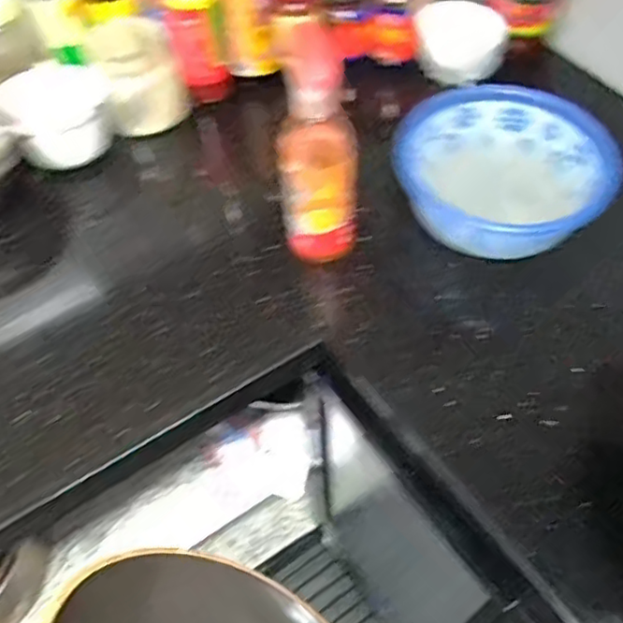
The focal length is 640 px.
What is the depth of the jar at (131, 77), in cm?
81.6
